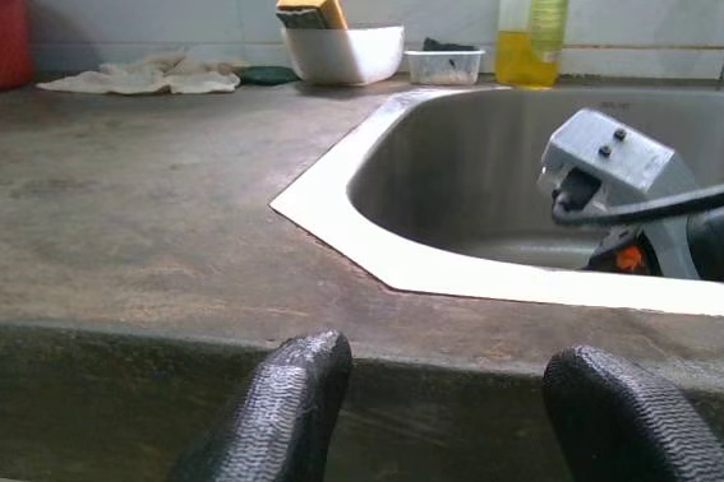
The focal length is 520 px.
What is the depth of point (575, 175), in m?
0.213
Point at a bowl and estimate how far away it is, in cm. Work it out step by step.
Position in the image: (362, 56)
Endpoints: (292, 57), (401, 55)
Span in pixels = √((401 - 292)² + (57 - 55)²) = 109 px
True span ≈ 11.4 cm
Distance = focal length · true span / span in pixels = 520 · 11.4 / 109 = 54.4 cm
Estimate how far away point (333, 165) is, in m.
0.290
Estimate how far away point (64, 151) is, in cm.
32.8
